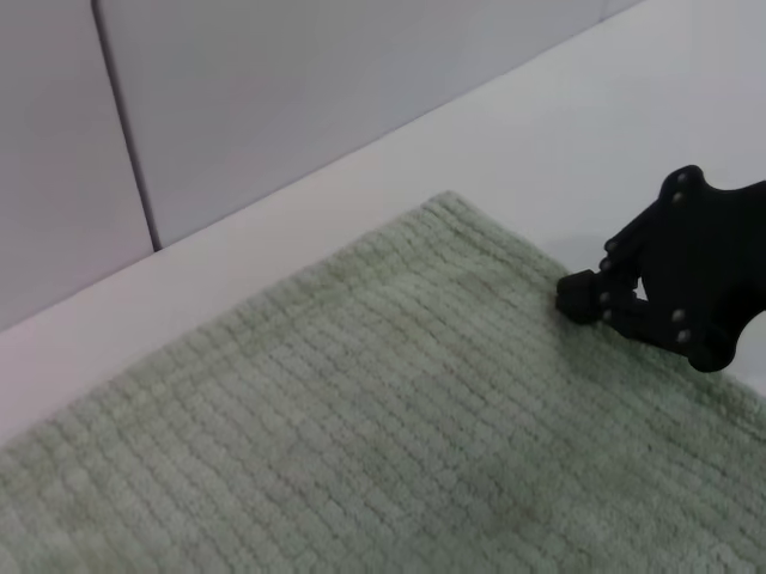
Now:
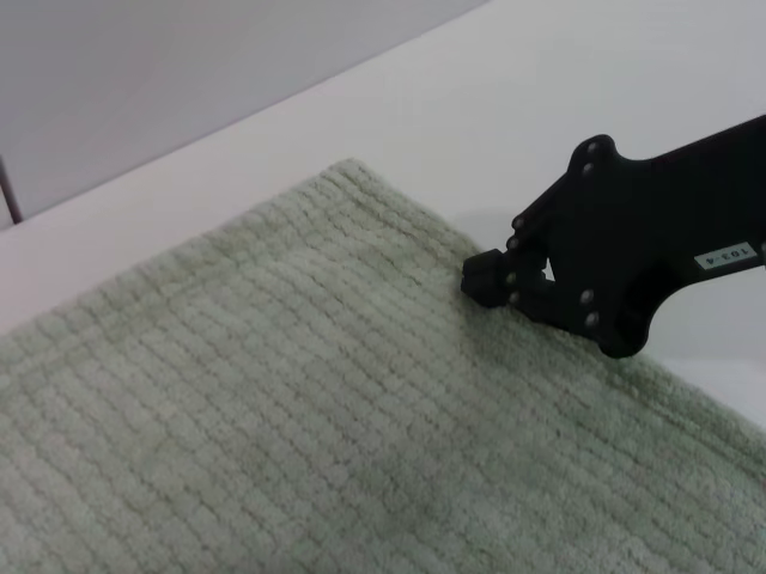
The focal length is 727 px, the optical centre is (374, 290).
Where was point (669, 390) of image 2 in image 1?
[756, 409]
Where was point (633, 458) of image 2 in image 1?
[721, 471]
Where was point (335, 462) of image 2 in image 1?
[445, 466]
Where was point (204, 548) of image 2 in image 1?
[334, 537]
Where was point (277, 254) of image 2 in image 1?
[384, 279]
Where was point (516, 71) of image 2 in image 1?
[601, 104]
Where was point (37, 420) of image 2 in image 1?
[188, 422]
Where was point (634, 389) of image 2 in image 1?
[722, 407]
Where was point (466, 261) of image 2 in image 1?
[559, 281]
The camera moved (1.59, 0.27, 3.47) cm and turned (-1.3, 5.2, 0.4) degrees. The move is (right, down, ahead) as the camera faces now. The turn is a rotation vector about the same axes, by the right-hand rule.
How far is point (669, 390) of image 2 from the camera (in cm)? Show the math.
In image 1: (756, 409)
Lens distortion: small
With the camera's turn undone = (756, 409) rotated by (1.3, -5.2, -0.4) degrees = (675, 385)
Disparity in x = 675 - 669 = 6 px, too small to triangulate
Estimated depth ≈ 29.2 cm
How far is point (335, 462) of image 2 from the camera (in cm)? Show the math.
In image 1: (445, 466)
Lens distortion: small
With the camera's turn undone = (445, 466) rotated by (1.3, -5.2, -0.4) degrees = (380, 448)
Disparity in x = 380 - 335 = 45 px
Pixels from centre = 380 - 374 = 6 px
Depth = (focal length * move right - pixels from centre * move ahead) / disparity = (727 * 1.59 - 6 * 3.47) / 45 = (1155.93 - 20.82) / 45 = 1135.11 / 45 = 25.2 cm
